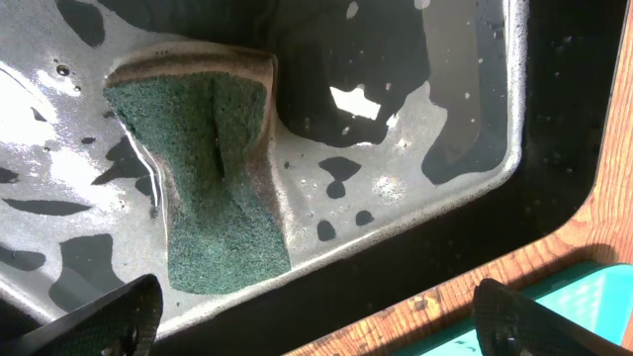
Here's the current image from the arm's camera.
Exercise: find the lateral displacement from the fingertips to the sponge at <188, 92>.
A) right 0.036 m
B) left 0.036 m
B)
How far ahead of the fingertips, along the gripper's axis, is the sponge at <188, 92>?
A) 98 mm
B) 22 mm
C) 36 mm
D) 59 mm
B)
